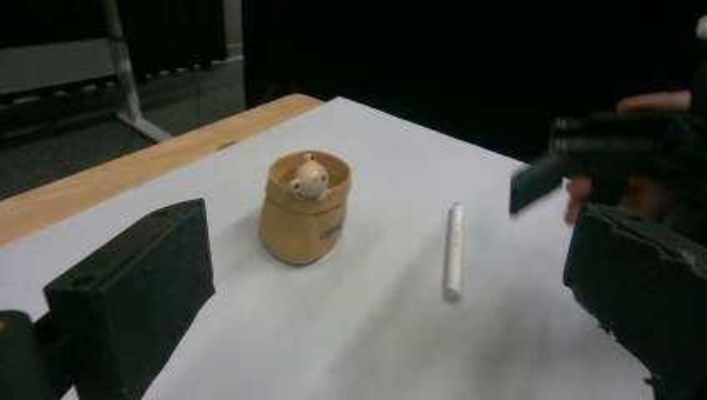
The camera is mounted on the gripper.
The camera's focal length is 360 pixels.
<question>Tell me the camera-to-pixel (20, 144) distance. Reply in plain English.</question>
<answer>Roughly 147.7 cm.</answer>
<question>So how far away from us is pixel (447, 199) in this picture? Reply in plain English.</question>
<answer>That's 45.6 cm.</answer>
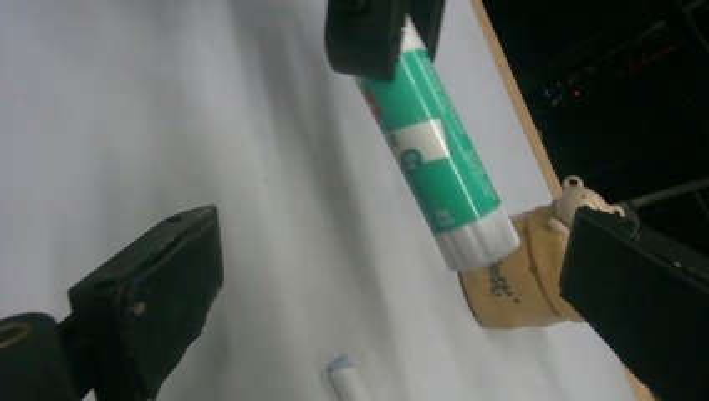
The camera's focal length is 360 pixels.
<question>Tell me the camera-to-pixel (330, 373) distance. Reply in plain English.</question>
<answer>Roughly 17.2 cm.</answer>
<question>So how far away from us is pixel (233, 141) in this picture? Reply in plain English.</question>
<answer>That's 19.4 cm.</answer>
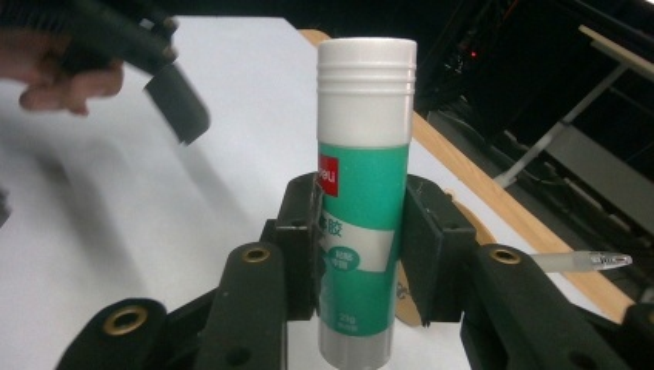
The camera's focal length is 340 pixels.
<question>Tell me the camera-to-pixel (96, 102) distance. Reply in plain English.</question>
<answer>Roughly 30.5 cm.</answer>
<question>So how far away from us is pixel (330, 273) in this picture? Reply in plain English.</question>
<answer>That's 9.4 cm.</answer>
